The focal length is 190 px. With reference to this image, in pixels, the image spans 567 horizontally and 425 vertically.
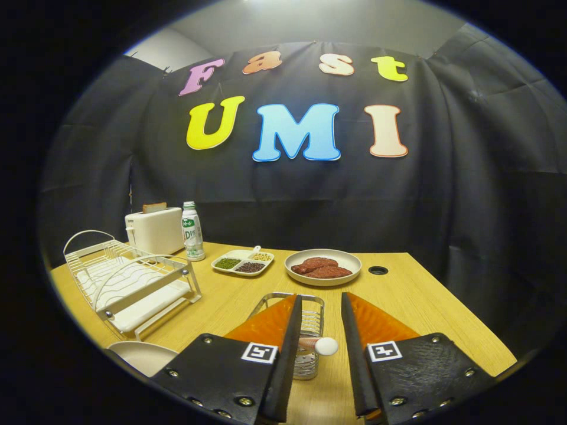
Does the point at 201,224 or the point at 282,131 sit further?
the point at 201,224

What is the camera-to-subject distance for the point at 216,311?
30.3 cm

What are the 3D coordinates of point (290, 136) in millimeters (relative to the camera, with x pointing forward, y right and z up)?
(747, 18, 359)

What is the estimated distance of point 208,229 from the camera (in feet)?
2.712

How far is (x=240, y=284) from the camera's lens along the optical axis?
1.380 feet

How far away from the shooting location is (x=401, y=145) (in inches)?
26.37

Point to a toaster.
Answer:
[154, 231]

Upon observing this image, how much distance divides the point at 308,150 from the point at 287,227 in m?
0.364

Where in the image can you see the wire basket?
(309, 330)

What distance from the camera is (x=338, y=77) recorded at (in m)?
0.695

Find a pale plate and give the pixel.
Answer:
(143,356)

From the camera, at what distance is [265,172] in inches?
30.40

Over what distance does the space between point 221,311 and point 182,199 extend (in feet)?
2.311

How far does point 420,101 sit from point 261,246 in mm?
1102

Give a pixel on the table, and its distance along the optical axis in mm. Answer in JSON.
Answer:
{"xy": [413, 295], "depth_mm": 296}

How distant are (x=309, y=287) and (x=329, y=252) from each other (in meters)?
0.203

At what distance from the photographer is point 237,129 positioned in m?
0.780

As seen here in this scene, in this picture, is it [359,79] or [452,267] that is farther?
[359,79]

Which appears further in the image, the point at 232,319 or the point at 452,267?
the point at 452,267

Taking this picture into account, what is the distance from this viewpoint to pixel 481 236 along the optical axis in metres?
0.437

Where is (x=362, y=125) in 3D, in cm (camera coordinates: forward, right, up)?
(69.6, 31.3, 43.3)
